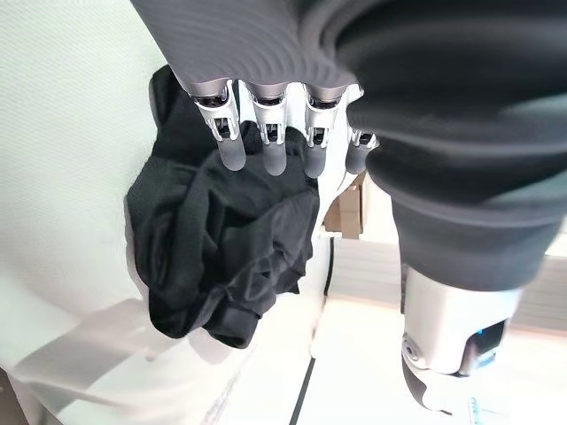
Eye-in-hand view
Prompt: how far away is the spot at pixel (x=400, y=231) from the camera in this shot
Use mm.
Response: 77 millimetres.

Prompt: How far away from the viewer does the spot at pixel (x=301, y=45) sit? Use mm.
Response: 64 millimetres.

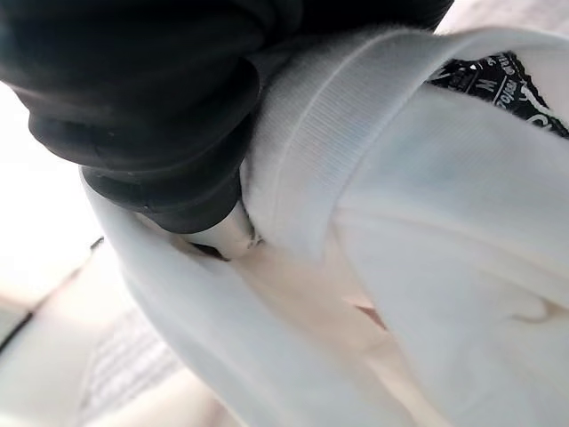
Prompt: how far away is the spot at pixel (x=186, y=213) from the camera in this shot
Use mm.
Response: 64 millimetres.

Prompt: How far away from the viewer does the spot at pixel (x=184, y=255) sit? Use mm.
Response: 72 millimetres.

